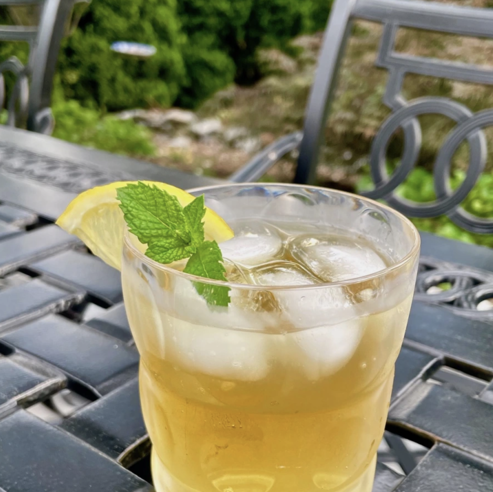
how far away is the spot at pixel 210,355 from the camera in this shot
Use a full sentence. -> From the viewpoint of this photo, the spot at pixel 210,355 is 23.5 cm away.
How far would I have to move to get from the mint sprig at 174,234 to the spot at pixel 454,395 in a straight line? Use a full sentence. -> From the mint sprig at 174,234 to the spot at pixel 454,395 it is 11.2 cm.
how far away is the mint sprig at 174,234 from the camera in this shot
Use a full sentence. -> The camera sees the mint sprig at 174,234 at a depth of 24.4 cm.
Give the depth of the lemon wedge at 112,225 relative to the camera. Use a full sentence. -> The estimated depth of the lemon wedge at 112,225 from the camera is 27.9 cm.
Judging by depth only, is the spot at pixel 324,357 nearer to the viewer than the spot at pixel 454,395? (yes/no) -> yes
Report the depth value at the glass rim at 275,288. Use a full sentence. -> The depth at the glass rim at 275,288 is 22.1 cm.
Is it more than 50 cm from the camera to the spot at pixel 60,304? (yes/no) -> no
